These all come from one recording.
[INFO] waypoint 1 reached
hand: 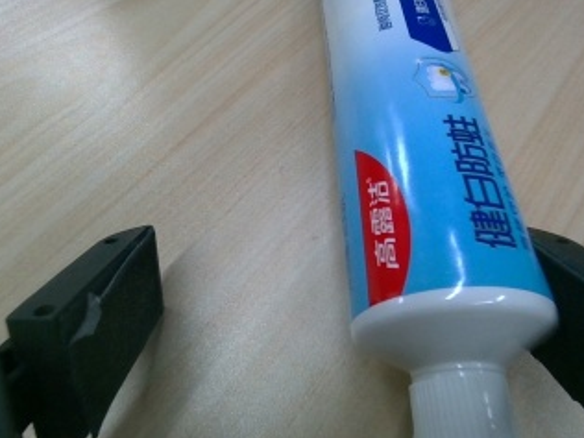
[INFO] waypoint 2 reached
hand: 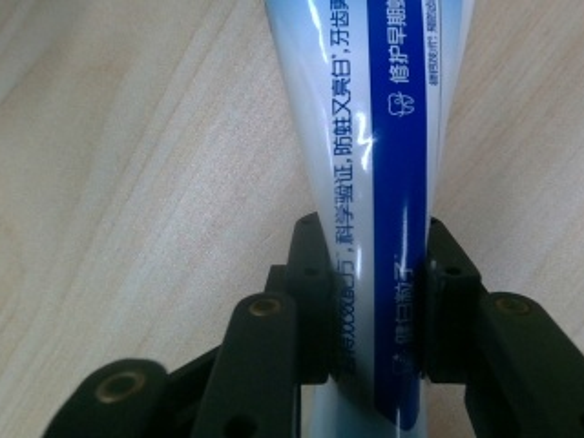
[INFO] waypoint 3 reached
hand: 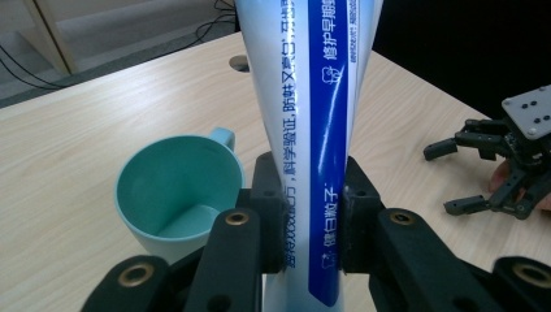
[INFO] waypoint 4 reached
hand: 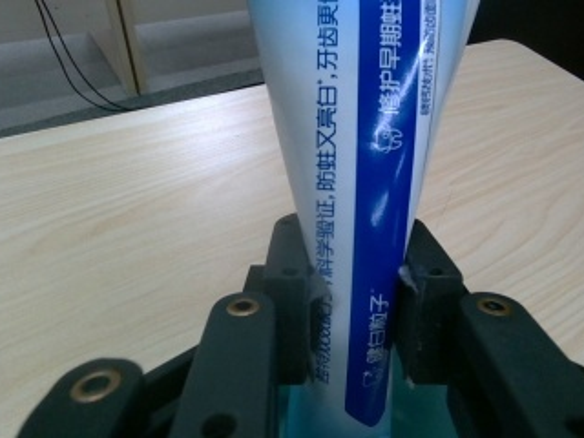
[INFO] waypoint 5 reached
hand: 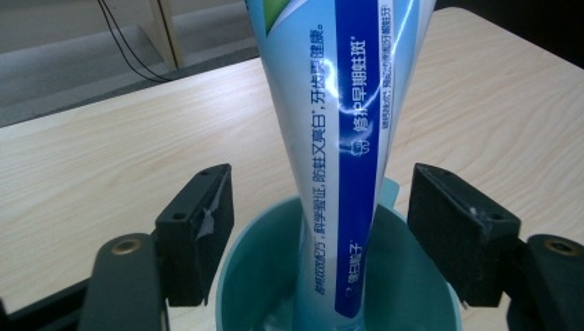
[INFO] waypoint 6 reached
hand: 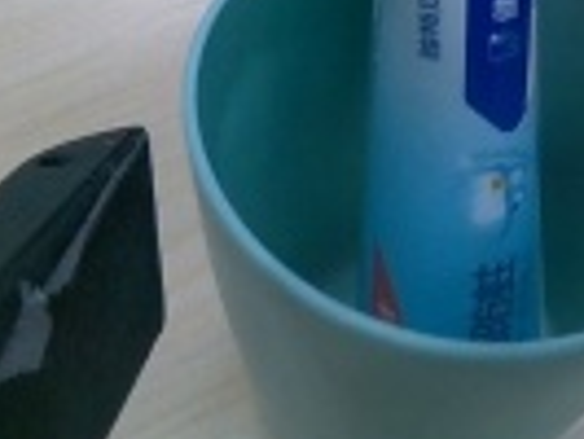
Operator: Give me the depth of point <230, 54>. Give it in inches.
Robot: 6.3
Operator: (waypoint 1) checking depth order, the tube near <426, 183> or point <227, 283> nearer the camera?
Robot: tube near <426, 183>
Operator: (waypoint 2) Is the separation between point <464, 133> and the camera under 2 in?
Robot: No
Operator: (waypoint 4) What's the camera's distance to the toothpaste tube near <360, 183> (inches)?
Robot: 3.0
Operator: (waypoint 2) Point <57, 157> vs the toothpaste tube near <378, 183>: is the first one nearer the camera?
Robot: No
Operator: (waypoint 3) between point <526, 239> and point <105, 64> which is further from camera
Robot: point <105, 64>
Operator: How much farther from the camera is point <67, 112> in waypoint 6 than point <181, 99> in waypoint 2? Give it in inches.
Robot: 5.8
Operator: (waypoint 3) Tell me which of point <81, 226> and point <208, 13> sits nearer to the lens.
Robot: point <81, 226>
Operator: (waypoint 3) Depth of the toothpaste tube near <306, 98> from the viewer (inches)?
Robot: 3.1
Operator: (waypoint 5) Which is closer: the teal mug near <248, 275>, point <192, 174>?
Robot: teal mug near <248, 275>
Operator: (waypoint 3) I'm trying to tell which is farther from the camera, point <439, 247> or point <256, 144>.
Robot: point <256, 144>
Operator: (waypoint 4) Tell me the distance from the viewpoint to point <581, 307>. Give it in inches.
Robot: 9.7
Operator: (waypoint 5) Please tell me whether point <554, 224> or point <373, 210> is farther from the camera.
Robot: point <554, 224>
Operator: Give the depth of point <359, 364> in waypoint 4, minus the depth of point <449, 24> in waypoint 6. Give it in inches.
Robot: -1.7
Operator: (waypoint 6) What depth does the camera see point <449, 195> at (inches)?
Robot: 5.6
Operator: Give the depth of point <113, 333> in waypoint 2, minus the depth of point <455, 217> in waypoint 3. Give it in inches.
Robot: -8.1
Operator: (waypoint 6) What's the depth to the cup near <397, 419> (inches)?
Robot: 5.8
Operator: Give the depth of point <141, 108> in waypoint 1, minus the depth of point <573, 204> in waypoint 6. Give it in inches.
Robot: -2.2
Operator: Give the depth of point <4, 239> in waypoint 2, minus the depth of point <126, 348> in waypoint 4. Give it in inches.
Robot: -3.1
